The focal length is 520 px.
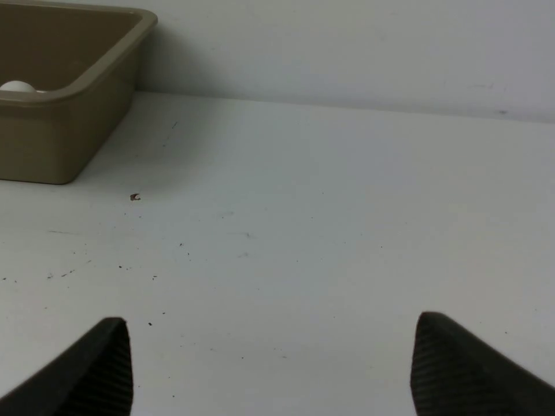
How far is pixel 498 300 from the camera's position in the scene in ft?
1.169

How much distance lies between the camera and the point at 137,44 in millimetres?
470

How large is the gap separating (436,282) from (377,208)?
91mm

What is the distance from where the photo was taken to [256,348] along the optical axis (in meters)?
0.308

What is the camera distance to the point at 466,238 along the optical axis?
1.345 ft

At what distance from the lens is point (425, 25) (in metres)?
0.550

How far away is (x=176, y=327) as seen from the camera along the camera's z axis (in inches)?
12.45

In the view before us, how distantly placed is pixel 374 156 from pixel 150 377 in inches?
12.25

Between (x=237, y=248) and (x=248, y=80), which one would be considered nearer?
(x=237, y=248)

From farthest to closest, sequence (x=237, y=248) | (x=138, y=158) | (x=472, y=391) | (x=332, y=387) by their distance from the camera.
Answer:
(x=138, y=158) > (x=237, y=248) > (x=332, y=387) > (x=472, y=391)

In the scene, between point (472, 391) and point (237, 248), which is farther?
point (237, 248)

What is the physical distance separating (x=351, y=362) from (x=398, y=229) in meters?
0.141

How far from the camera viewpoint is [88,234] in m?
0.384

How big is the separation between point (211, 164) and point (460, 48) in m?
0.293

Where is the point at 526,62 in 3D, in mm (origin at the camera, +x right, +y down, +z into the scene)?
(261, -152, 566)

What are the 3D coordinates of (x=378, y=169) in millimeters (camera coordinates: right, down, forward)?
(93, -36, 488)

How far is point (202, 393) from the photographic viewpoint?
280 millimetres

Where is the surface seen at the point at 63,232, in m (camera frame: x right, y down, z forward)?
(-0.159, 0.018, 0.383)

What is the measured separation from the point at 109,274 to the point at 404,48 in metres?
0.391

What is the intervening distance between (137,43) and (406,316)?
0.328 meters

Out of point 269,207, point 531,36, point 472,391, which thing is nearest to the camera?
point 472,391

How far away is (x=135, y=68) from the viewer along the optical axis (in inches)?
20.89

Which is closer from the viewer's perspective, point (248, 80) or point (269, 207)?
point (269, 207)
